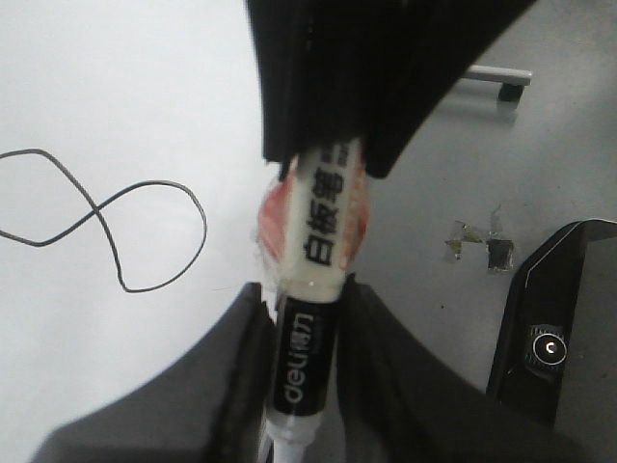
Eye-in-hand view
Operator: How far into the scene is the point at (65, 137), counting from the camera?
A: 103.2 centimetres
B: 14.7 centimetres
C: 28.2 centimetres
D: 53.9 centimetres
Robot: C
Operator: What is the depth value of the point at (340, 199)?
A: 10.5 centimetres
B: 3.2 centimetres
C: 5.8 centimetres
D: 18.9 centimetres
Robot: A
Operator: Which object, the point at (375, 60) or the point at (436, 188), has more distance to the camera?
A: the point at (436, 188)
B: the point at (375, 60)
Robot: A
